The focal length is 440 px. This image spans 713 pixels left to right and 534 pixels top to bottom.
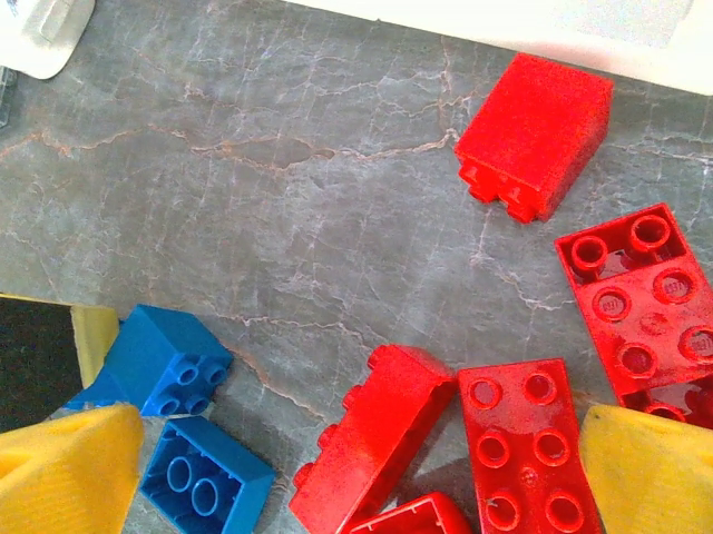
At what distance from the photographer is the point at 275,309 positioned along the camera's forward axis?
0.647ft

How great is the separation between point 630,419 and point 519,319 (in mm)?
70

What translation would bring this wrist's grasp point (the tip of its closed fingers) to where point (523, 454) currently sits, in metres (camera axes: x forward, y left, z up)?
(0.029, -0.046, -0.019)

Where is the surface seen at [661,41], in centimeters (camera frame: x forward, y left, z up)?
(11.8, -8.2, 6.1)

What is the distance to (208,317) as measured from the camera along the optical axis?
0.702 ft

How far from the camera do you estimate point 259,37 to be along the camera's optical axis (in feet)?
0.80

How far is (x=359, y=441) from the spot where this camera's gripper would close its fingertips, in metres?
0.04

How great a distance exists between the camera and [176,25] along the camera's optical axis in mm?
284

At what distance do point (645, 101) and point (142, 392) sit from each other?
0.22 m

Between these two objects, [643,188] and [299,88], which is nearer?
[643,188]

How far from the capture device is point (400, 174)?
0.18 metres

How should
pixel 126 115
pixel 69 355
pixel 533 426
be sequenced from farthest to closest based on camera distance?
pixel 126 115 > pixel 69 355 > pixel 533 426

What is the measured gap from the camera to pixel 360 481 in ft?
0.43

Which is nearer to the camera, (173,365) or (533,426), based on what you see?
(533,426)

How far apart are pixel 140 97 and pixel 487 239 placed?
0.809 feet

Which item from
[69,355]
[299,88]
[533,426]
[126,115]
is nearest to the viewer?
[533,426]

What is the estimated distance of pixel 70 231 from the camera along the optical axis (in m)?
0.28

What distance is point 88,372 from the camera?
179 millimetres

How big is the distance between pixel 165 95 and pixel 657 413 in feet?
0.96

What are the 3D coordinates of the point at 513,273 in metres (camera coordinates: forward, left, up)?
(0.155, -0.054, -0.003)

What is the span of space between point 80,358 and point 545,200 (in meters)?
0.19

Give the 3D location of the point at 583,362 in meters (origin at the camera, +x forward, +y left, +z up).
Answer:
(0.140, -0.072, -0.032)

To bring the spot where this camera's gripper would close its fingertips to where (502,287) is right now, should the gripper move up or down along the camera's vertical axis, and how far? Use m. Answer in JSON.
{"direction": "up", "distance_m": 0.027}

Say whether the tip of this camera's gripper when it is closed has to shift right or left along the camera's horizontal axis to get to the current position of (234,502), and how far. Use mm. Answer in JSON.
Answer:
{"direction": "left", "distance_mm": 50}

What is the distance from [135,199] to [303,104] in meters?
0.12

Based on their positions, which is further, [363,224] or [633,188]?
[363,224]

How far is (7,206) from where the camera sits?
1.075 feet
